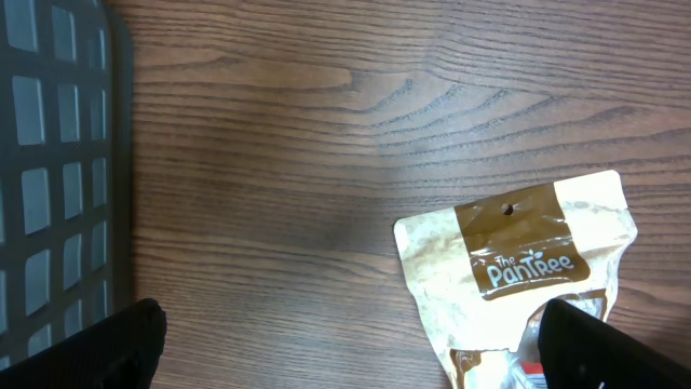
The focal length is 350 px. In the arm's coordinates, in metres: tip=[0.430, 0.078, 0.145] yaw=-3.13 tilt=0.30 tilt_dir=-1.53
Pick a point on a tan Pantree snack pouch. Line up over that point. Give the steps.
Tan Pantree snack pouch: at (512, 250)
Spot straight below the gripper: (348, 209)
Error right in the image ~ 0.117 m
Error up in the image ~ -0.028 m
Image right, in the arm's axes = (cos(yaw), sin(yaw)) = (cos(-3.13), sin(-3.13)) = (-1.000, -0.012)
Image up, in the arm's axes = (-sin(yaw), cos(yaw)) = (0.012, -1.000)
Move = error right * image right + error up * image up = 0.117 * (-1.000, -0.012) + (-0.028) * (0.012, -1.000) = (-0.117, 0.027) m
Goal = tip + move = (0.430, 0.078) + (-0.117, 0.027) = (0.313, 0.105) m
Distance to move = sqrt((-0.117)**2 + 0.027**2) = 0.120 m
Lined up before the move (within 0.02 m)? 0.120 >= 0.02, so no
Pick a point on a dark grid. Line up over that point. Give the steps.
Dark grid: at (37, 65)
Spot straight below the gripper: (348, 209)
Error right in the image ~ -0.124 m
Error up in the image ~ 0.077 m
Image right, in the arm's axes = (cos(yaw), sin(yaw)) = (cos(-3.13), sin(-3.13)) = (-1.000, -0.012)
Image up, in the arm's axes = (-sin(yaw), cos(yaw)) = (0.012, -1.000)
Move = error right * image right + error up * image up = -0.124 * (-1.000, -0.012) + 0.077 * (0.012, -1.000) = (0.125, -0.076) m
Goal = tip + move = (0.430, 0.078) + (0.125, -0.076) = (0.555, 0.002) m
Distance to move = sqrt(0.125**2 + (-0.076)**2) = 0.146 m
Lined up before the move (within 0.02 m)? 0.146 >= 0.02, so no
